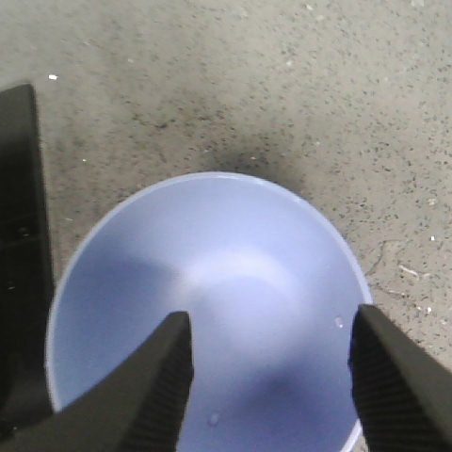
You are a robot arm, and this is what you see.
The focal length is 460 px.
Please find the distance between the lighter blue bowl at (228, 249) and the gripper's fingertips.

0.162 metres.

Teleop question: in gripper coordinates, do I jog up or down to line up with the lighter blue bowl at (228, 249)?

Down.

